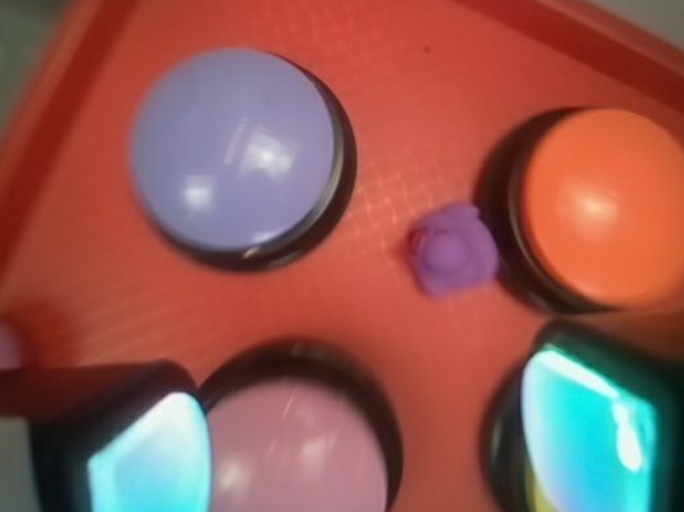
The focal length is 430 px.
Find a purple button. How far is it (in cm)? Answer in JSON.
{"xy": [232, 156], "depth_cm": 14.2}
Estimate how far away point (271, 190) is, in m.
0.143
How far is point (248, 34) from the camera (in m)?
0.183
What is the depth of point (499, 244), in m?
0.168
